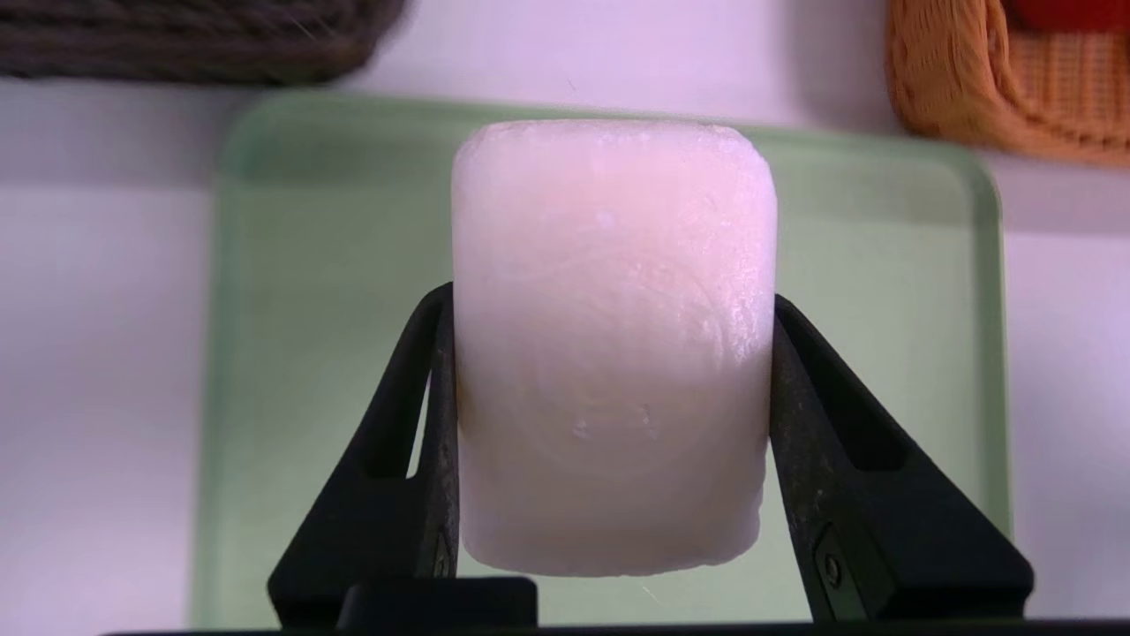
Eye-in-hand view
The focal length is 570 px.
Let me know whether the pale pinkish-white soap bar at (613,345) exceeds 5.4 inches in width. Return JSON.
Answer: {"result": false}
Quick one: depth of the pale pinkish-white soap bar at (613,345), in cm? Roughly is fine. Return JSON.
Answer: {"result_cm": 11}
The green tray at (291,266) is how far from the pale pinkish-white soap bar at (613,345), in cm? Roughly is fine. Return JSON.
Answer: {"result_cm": 20}
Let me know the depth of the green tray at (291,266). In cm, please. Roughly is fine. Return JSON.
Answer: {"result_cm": 26}
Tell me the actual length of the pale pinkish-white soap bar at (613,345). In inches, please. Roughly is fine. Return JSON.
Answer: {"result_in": 4}
